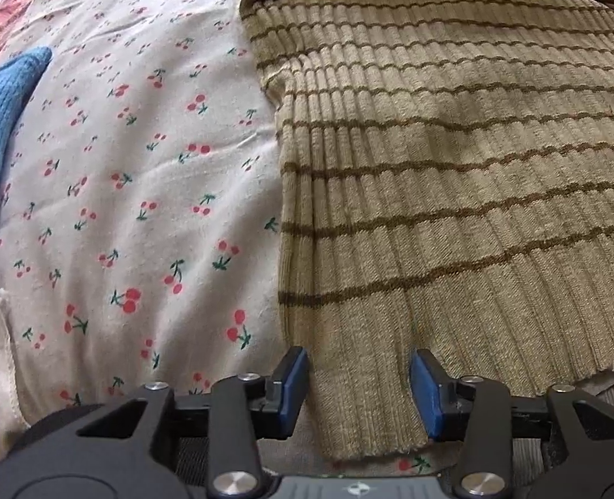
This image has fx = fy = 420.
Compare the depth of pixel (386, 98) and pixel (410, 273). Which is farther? Between pixel (386, 98) and pixel (410, 273), the more distant from the lens is pixel (386, 98).
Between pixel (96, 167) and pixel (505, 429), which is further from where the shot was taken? Of pixel (505, 429) and pixel (96, 167), the more distant from the viewpoint is pixel (96, 167).
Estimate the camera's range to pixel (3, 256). The depth of pixel (3, 256) is 22.3 cm.
